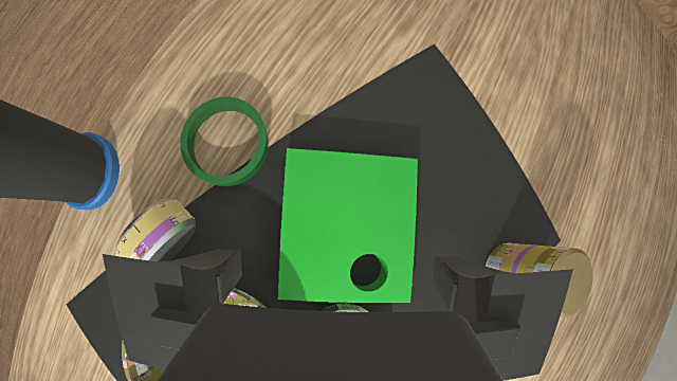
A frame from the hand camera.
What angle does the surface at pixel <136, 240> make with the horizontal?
2 degrees
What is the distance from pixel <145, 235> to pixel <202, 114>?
143 mm
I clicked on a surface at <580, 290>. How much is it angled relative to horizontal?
0 degrees
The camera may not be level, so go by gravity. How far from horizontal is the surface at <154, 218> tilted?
36 degrees
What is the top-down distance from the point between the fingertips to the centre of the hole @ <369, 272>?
58 mm
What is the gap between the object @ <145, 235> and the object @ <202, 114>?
31 mm
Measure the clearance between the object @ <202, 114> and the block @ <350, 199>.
22 mm
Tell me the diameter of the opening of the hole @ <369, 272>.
38 mm
